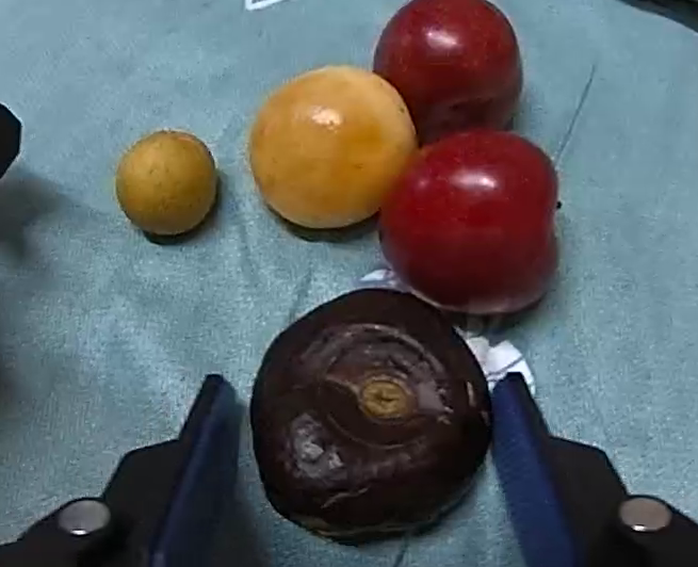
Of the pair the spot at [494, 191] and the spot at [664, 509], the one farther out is the spot at [494, 191].
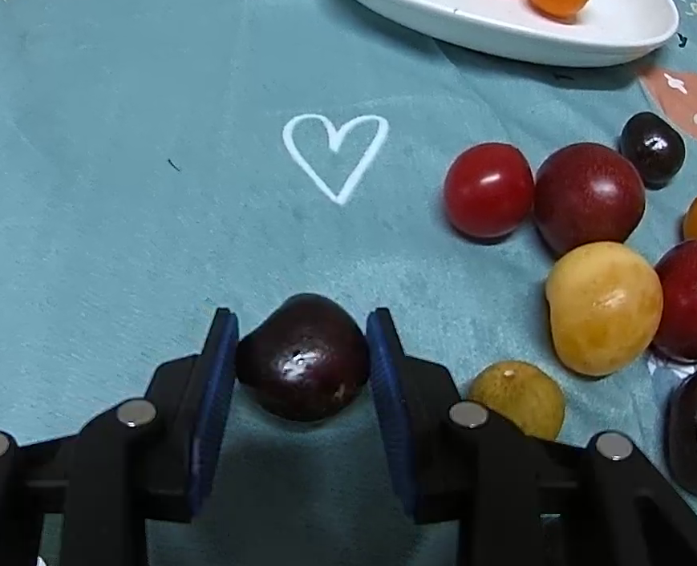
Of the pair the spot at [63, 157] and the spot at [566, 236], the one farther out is the spot at [63, 157].
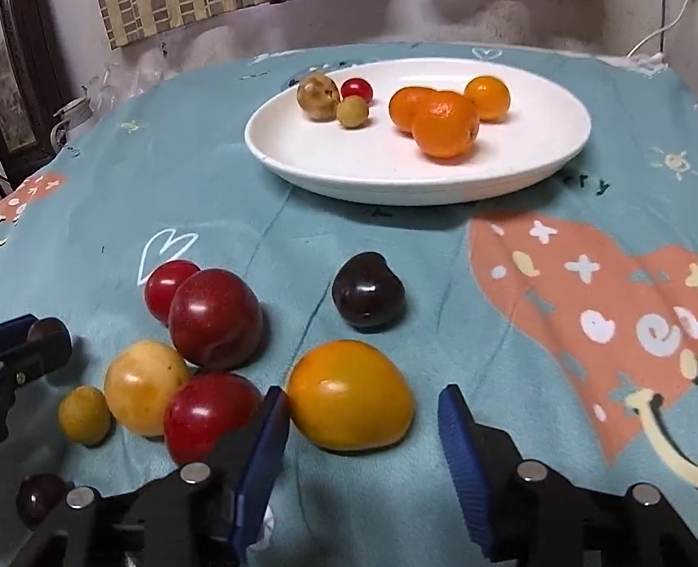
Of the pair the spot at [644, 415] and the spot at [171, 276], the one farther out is the spot at [171, 276].
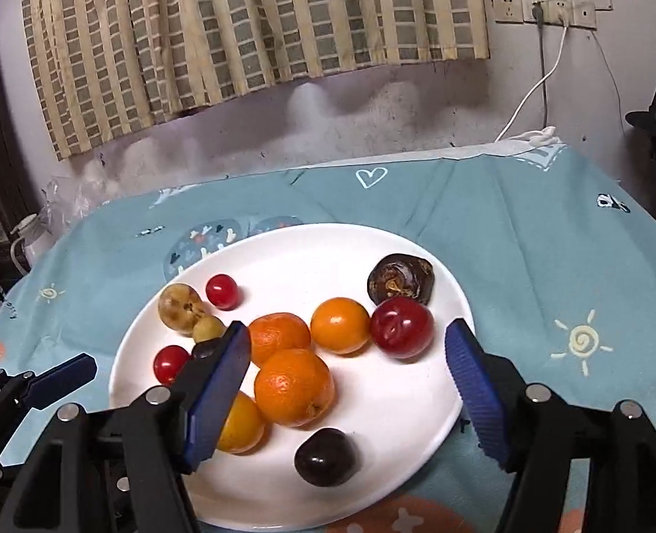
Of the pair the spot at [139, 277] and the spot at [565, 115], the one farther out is the spot at [565, 115].
